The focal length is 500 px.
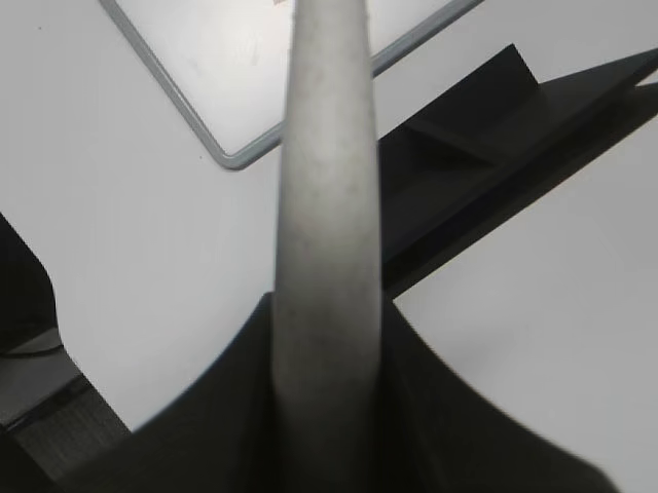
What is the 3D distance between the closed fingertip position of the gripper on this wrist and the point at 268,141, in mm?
202

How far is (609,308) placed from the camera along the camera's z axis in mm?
334

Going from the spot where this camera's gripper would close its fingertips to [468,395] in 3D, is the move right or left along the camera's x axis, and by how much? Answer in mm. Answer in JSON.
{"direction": "right", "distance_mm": 22}

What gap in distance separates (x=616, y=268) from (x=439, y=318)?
0.119 meters

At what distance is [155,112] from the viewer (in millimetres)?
304

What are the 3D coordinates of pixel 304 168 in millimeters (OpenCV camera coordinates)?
(-3, -8, 68)

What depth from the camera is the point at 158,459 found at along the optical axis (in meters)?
0.060

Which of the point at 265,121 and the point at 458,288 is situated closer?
the point at 265,121

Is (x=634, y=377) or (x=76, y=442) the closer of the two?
(x=634, y=377)

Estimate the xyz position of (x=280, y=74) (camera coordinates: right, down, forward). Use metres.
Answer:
(-0.030, -0.090, 0.298)

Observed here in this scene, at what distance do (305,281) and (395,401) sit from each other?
25mm

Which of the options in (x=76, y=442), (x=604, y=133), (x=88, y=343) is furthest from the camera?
(x=76, y=442)

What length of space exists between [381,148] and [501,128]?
72 mm

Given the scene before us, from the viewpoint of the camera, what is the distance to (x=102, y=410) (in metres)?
1.046

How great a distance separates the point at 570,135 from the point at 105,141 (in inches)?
9.98

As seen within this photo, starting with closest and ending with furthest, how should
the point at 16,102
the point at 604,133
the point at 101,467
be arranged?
1. the point at 101,467
2. the point at 604,133
3. the point at 16,102

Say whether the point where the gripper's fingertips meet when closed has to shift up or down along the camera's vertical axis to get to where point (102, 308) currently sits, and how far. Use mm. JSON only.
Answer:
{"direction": "down", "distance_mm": 26}

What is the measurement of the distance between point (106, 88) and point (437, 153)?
198mm

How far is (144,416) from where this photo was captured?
1.092 ft

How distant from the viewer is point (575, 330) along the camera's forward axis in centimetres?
33.5

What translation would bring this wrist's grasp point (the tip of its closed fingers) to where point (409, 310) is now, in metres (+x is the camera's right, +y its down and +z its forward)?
(0.053, 0.029, 0.209)

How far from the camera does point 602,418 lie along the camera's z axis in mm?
346

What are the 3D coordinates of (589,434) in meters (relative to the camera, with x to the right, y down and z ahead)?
(0.176, 0.142, 0.347)

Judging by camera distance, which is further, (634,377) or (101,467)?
(634,377)

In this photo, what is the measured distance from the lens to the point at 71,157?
0.306m

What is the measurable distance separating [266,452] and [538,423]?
1.052 ft

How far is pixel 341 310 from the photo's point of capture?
7.0cm
